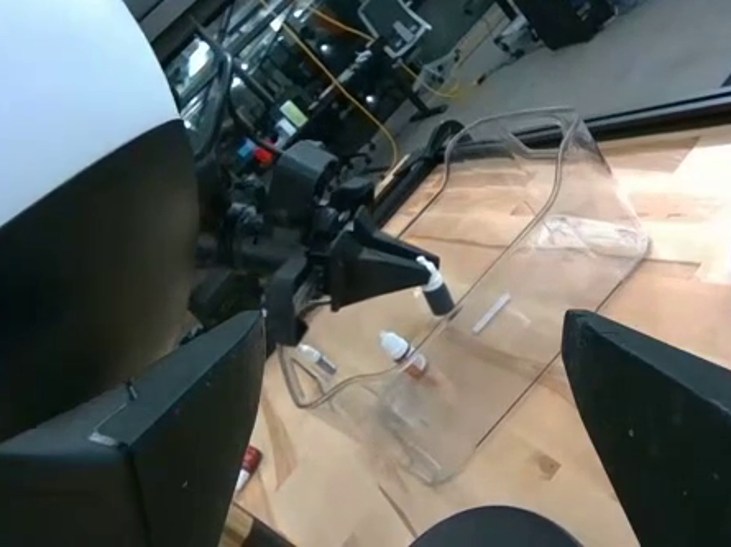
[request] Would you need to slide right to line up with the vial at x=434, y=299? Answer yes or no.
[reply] Yes.
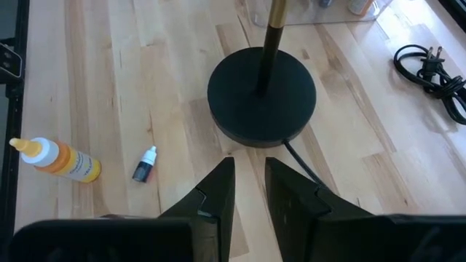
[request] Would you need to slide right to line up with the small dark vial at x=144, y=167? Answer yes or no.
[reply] No.
